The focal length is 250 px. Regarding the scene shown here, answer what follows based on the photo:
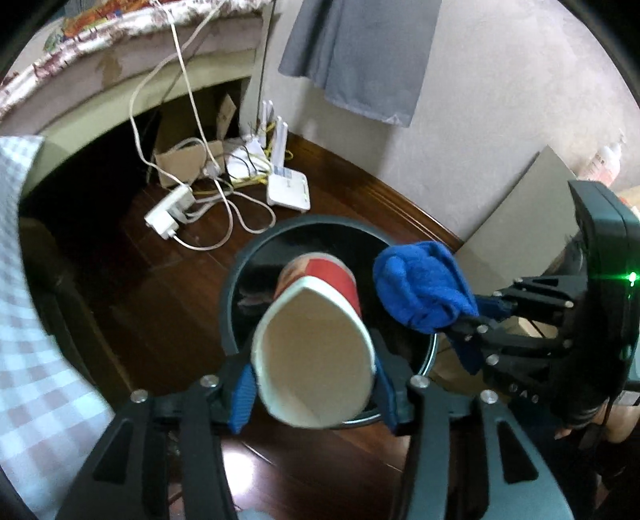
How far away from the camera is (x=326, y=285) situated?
93 millimetres

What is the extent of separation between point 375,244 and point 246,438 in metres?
0.388

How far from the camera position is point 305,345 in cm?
9.1

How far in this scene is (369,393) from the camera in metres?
0.091

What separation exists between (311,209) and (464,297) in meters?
0.533

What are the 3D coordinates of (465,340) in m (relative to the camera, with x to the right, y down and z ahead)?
(0.101, 0.045, 0.135)

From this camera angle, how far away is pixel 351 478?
339mm

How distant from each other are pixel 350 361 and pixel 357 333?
0.038ft

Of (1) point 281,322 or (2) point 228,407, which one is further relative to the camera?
(1) point 281,322

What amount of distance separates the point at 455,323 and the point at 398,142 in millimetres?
544

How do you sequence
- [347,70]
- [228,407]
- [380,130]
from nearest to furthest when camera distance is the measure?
[228,407]
[347,70]
[380,130]

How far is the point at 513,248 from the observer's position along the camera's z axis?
0.328 m

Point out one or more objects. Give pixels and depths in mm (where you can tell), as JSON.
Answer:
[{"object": "white power strip", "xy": [168, 212], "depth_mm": 493}, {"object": "black round bin", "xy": [240, 272], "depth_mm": 245}, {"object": "red paper cup", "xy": [316, 360], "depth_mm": 92}, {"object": "checked cloth", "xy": [28, 340]}, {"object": "router", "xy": [288, 188], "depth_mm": 607}, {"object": "grey board", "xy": [520, 212]}]

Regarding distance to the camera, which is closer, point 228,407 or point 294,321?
point 228,407

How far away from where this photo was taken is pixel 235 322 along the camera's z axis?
226 millimetres

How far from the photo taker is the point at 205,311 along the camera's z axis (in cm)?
45.2

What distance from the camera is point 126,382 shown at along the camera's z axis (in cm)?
27.5

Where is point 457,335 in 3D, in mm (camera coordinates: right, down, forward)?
(97, 42, 140)
